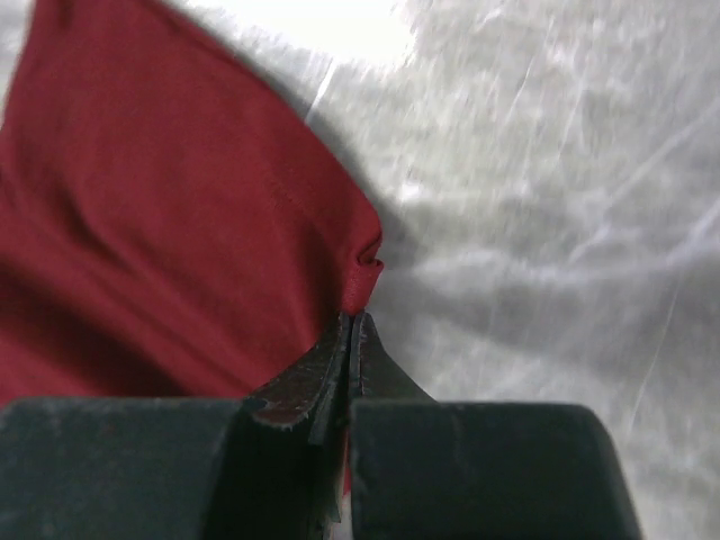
* **sensor-to-point [567, 137] distance:** 12.6 cm.
* **real distance point [309, 308] to point [480, 231]:** 6.6 cm.
* **farthest of point [91, 244] and point [505, 308]:** Point [91, 244].
* **greater camera distance (point [137, 304], point [504, 327]):** Point [137, 304].
